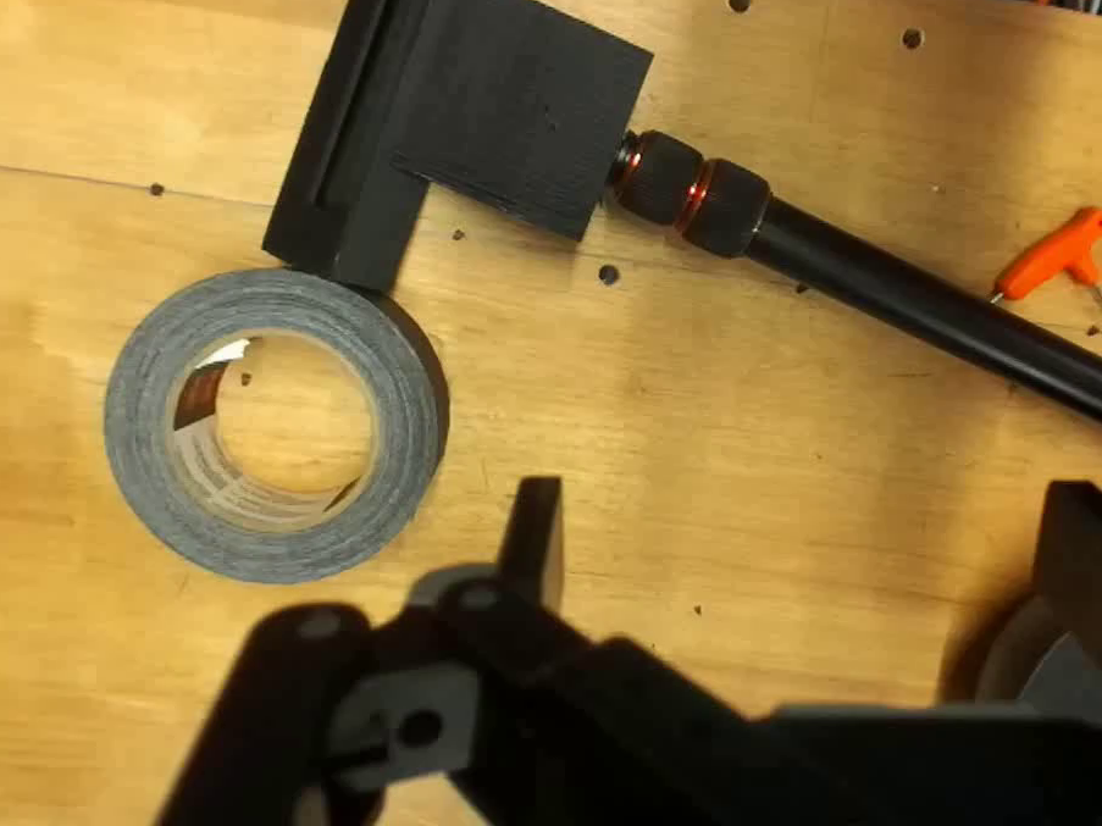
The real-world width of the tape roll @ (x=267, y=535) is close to 12.7 cm.
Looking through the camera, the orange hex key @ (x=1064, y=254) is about 41.3 cm away.
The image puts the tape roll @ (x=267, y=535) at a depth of 35.9 cm.
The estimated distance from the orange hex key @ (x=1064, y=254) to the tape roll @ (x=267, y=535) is 36.9 cm.
